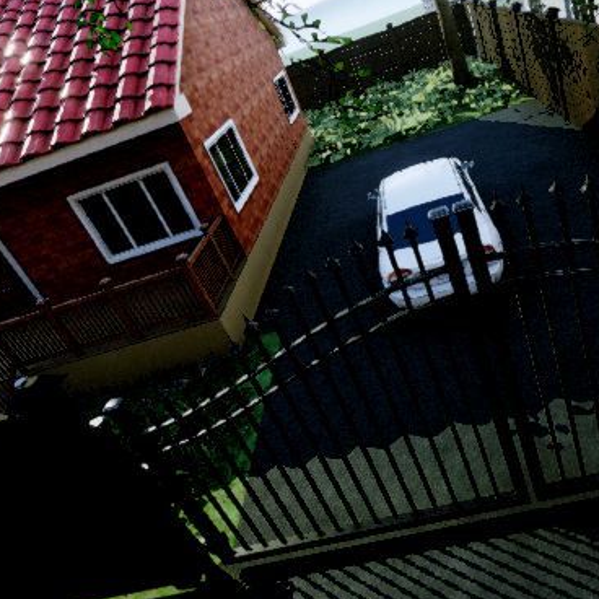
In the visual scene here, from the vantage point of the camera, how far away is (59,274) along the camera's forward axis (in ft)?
34.7

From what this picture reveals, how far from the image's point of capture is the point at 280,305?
30.7 feet

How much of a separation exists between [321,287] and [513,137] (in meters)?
6.54

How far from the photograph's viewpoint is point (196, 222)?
9570 mm

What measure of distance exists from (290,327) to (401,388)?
2.69 m

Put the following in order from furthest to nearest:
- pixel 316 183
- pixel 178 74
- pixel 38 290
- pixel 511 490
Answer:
pixel 316 183 > pixel 38 290 > pixel 178 74 > pixel 511 490

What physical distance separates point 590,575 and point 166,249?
324 inches

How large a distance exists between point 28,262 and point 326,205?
638 cm

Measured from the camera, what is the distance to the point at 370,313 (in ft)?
26.2

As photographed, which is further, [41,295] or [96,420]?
[41,295]

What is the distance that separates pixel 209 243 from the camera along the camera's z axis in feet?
28.7

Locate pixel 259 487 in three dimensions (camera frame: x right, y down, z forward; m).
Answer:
(-0.40, 2.08, 6.10)

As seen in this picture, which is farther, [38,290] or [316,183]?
[316,183]

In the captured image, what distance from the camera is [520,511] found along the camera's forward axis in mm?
4542

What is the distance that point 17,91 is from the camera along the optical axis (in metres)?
9.60

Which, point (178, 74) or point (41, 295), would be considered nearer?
point (178, 74)

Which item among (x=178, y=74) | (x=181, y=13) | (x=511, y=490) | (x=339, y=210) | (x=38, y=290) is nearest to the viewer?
(x=511, y=490)

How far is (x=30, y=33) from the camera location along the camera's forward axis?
10717mm

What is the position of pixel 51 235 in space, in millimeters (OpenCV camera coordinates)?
(-4436, -1223, 10130)

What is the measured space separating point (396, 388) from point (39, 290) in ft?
25.2

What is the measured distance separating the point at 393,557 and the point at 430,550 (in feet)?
1.14

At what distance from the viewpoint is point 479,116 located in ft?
47.1

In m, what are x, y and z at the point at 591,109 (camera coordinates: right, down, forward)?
(5.92, -3.85, 9.63)
